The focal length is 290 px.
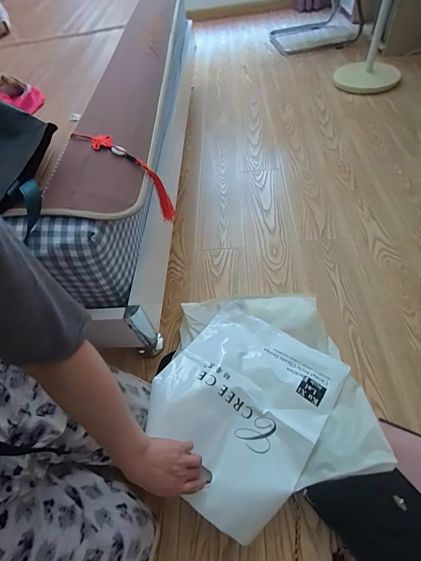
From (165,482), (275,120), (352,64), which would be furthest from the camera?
(352,64)

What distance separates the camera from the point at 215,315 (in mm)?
793

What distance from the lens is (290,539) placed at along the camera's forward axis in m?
0.55

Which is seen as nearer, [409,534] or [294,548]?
[409,534]

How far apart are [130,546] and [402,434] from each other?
559mm

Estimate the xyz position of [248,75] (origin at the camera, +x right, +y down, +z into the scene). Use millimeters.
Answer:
(236, -1289, 1816)

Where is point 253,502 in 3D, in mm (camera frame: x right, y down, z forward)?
(77, 396, 515)

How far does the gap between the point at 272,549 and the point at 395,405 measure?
1.285 ft

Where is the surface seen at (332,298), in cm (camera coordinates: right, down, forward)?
(35.8, 5.2, 84.6)

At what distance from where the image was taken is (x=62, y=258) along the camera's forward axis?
440 mm

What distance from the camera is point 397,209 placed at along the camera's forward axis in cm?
107.3

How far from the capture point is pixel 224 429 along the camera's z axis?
0.58m

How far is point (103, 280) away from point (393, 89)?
7.056ft

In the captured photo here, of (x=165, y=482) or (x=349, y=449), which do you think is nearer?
(x=165, y=482)

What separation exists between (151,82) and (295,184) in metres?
0.69

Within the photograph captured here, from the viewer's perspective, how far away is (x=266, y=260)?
0.97 meters

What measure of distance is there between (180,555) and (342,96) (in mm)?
2235

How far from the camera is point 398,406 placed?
0.65 m

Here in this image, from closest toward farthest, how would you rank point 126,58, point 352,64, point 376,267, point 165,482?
point 165,482
point 126,58
point 376,267
point 352,64

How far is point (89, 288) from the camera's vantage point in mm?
508

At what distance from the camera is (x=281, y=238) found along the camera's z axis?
3.329 ft

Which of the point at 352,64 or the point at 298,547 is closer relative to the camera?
the point at 298,547

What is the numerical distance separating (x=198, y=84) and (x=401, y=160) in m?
1.24
